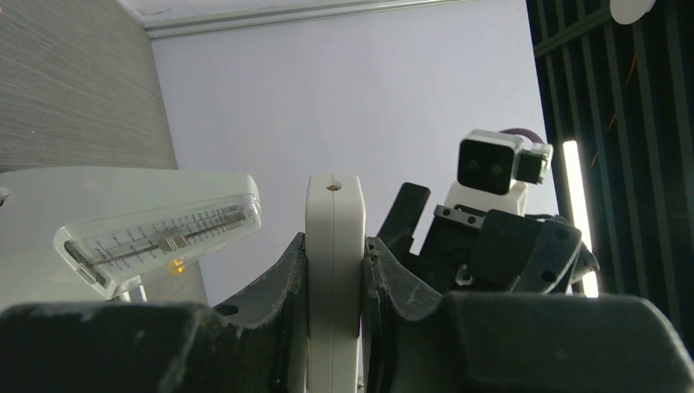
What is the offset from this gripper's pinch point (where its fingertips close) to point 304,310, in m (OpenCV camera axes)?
(-0.011, 0.019, -0.032)

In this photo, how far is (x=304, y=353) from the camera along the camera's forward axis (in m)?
0.112

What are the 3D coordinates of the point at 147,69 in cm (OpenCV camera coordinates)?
(-39.1, -25.2, 68.9)

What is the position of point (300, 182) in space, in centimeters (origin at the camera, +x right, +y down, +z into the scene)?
(-10.9, -3.4, 83.4)

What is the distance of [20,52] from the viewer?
13.41 inches

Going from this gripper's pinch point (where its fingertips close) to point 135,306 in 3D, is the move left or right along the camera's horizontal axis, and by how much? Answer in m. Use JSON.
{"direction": "left", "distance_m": 0.017}

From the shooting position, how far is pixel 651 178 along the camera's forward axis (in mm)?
1891

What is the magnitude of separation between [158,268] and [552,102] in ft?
8.610

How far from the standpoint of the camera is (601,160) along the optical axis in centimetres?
204.1

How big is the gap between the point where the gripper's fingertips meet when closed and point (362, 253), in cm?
3.2

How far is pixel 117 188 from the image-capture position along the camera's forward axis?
0.912ft

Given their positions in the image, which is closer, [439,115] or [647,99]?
[439,115]

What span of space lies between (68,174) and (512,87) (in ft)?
3.065

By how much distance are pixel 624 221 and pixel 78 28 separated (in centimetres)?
256.7

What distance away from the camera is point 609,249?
7.107ft

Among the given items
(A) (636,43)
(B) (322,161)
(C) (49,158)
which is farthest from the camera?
(A) (636,43)

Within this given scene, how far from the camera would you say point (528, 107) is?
0.909 meters

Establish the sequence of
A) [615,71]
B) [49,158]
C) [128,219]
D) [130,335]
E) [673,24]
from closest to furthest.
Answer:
[130,335]
[128,219]
[49,158]
[673,24]
[615,71]

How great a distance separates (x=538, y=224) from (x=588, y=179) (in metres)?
2.401

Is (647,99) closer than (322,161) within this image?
No

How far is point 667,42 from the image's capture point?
5.507 ft

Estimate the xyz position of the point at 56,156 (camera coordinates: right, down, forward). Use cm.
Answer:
(-29.8, -4.2, 35.8)

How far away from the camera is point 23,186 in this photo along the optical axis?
27.2 centimetres

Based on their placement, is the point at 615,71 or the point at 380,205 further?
the point at 615,71

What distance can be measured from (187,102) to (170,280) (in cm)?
40.7

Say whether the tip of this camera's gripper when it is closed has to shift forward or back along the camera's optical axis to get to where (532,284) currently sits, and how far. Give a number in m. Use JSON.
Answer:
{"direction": "forward", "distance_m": 0.048}

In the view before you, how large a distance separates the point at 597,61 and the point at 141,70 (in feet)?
7.416
